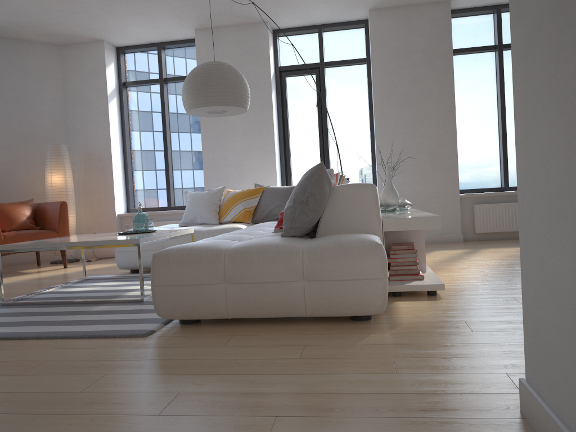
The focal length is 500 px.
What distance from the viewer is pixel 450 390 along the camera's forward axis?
63.8 inches

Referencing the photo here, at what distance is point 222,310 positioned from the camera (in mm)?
2613

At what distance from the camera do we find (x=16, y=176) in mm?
6627

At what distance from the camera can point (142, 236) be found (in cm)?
363

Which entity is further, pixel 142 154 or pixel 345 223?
pixel 142 154

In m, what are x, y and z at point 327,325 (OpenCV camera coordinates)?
(0.20, 0.56, 2.53)

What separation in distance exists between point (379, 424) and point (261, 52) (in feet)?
19.2

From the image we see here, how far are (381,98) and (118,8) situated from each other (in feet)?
10.9

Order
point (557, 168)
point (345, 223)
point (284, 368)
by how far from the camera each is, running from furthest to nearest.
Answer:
point (345, 223)
point (284, 368)
point (557, 168)

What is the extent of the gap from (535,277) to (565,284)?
0.20 meters

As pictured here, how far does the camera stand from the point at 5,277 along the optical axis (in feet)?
17.5

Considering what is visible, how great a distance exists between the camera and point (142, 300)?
340 cm

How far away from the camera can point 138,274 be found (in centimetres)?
488

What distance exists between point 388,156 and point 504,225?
1669 mm

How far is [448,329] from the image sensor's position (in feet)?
7.67

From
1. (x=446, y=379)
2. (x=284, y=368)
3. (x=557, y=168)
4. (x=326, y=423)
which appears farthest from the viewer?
(x=284, y=368)

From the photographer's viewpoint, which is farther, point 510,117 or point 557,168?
point 510,117

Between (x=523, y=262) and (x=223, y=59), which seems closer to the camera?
(x=523, y=262)

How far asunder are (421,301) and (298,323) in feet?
2.67

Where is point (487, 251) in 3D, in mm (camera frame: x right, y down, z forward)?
(2086, 367, 5203)

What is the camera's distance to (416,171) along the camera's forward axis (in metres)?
6.30

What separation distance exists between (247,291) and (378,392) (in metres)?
1.08

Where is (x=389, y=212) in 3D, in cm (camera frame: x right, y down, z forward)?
(85, -3, 418)
